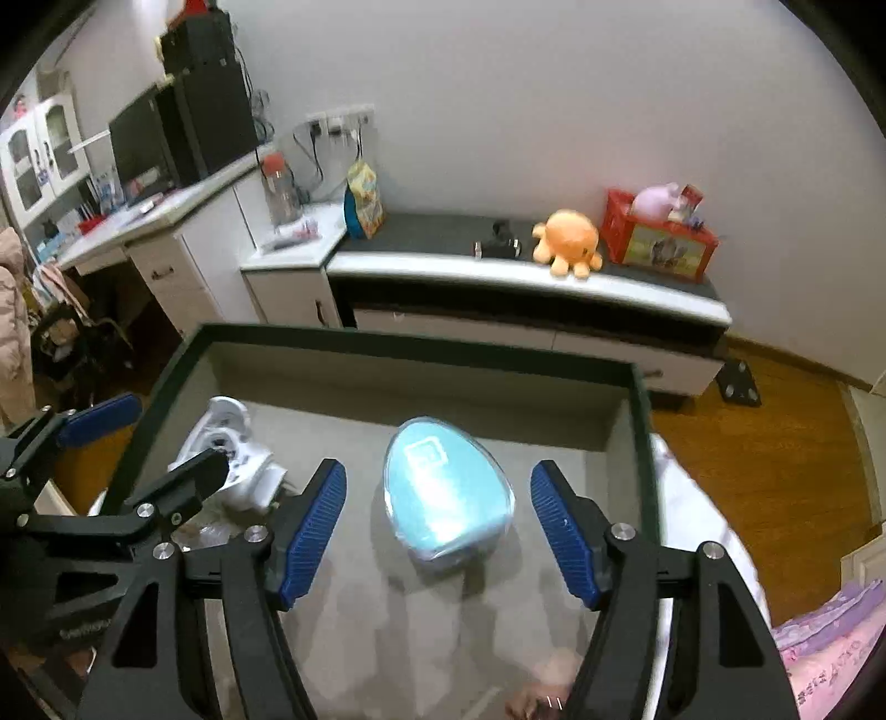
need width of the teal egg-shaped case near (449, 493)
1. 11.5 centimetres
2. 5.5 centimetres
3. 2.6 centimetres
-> 2
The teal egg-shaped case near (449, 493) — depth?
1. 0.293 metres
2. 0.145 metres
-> 2
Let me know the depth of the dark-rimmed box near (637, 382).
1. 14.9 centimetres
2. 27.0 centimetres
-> 1
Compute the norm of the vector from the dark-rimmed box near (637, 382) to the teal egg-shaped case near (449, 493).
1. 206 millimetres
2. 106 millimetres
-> 2
